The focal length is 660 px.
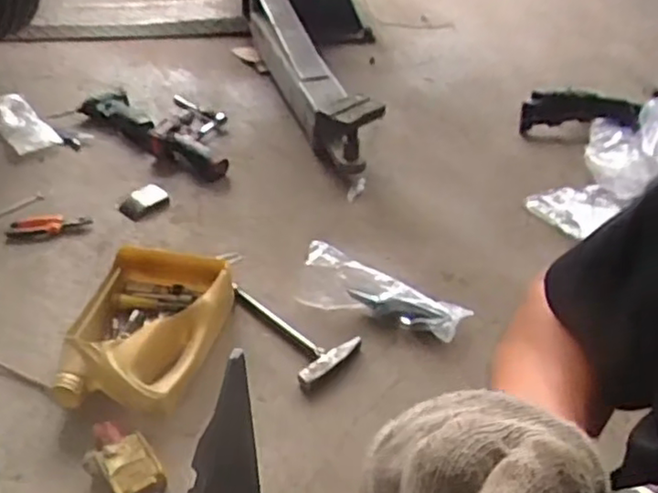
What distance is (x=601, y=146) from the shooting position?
1572 mm

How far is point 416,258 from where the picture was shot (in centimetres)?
129.4

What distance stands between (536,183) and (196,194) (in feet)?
2.558

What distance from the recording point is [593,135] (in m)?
1.630

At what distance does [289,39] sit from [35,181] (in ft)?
2.267

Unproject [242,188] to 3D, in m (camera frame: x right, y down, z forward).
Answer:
(-0.186, -0.125, 1.431)

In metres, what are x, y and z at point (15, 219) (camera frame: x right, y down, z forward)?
(-0.612, -0.053, 1.297)

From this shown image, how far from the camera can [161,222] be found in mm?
1334

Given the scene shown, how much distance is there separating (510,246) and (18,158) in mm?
1059

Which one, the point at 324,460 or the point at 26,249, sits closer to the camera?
the point at 324,460

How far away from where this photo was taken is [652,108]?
1.489 m

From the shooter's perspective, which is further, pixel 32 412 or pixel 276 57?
pixel 276 57

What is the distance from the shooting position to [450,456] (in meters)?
0.217

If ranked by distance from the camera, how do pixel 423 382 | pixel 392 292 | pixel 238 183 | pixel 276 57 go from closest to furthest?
pixel 423 382 → pixel 392 292 → pixel 238 183 → pixel 276 57

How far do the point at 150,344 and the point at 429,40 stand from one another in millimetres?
1419

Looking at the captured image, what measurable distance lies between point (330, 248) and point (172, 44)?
1.140 metres

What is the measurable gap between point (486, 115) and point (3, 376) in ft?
4.282

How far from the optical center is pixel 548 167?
159.5 centimetres

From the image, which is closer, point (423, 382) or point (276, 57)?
point (423, 382)

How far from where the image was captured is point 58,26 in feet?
6.596

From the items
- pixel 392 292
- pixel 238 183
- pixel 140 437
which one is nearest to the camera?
pixel 140 437

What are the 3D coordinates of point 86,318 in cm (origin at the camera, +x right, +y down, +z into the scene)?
(-38.9, 11.5, 106.3)

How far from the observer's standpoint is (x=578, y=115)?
167.2cm
